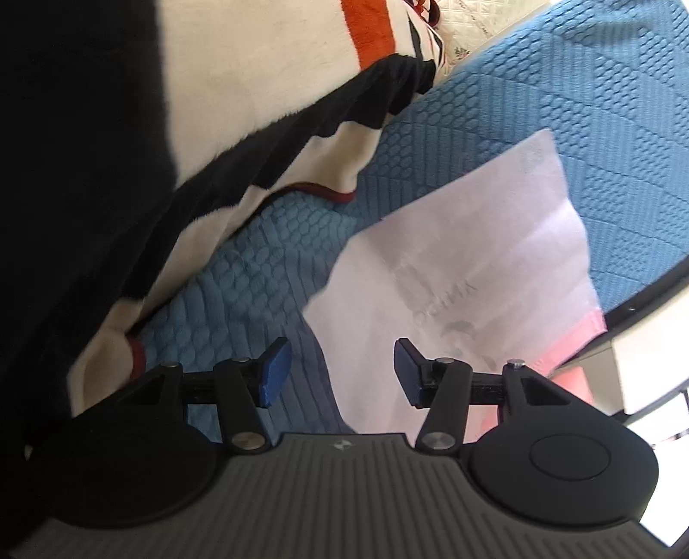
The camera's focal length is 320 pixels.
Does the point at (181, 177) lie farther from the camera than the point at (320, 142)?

no

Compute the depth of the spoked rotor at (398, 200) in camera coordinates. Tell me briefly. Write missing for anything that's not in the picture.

missing

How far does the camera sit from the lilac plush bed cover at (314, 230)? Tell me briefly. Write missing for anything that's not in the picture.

missing

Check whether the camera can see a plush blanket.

yes

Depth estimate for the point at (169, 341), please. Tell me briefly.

Roughly 6.1 in.

